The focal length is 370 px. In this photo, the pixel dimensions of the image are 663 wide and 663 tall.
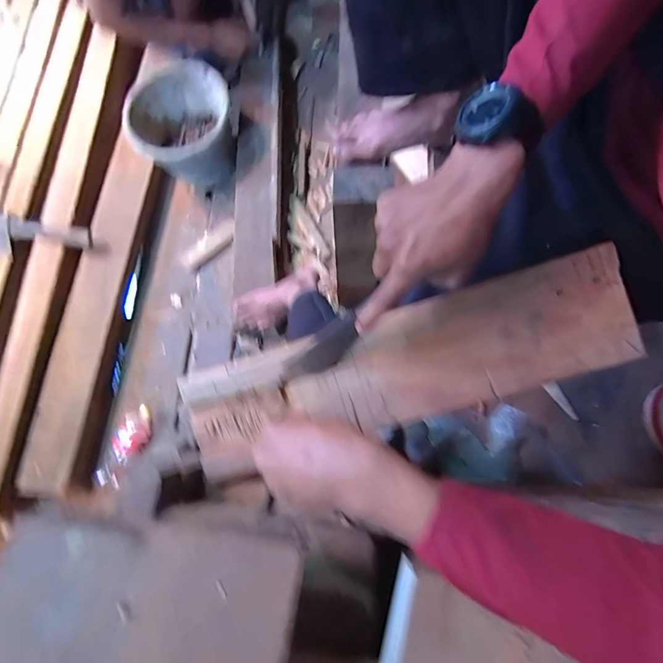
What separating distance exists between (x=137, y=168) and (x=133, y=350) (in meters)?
0.54

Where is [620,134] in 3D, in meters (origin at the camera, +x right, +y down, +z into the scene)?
(0.285, -0.194, 0.364)

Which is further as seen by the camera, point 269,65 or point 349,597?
point 269,65

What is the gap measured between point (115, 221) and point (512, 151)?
3.537ft

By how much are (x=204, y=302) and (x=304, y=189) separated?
449mm

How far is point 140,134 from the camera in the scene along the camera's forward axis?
39.66 inches

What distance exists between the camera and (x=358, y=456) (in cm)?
27.2

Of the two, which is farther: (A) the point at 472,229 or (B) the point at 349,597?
(B) the point at 349,597

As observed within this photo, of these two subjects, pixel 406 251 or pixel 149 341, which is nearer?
pixel 406 251

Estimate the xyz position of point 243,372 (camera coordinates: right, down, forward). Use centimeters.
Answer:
(-9.7, 4.5, 40.9)

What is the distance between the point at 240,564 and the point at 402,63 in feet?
1.84

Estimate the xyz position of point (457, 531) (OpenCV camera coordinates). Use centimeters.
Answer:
(8.1, 12.9, 23.9)

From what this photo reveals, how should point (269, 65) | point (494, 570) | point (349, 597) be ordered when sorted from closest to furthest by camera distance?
point (494, 570)
point (349, 597)
point (269, 65)

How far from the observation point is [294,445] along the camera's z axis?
28.9 cm

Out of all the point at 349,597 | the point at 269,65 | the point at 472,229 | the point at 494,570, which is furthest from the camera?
the point at 269,65

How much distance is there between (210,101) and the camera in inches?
41.08

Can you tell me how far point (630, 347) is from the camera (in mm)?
365

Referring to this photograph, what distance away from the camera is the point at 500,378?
0.37 metres

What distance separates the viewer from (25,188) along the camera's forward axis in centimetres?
103.3

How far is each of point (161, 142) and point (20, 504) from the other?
0.98 meters

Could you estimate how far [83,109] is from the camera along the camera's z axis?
3.656ft

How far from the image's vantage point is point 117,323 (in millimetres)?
1018

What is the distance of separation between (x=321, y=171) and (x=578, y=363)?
97.8cm
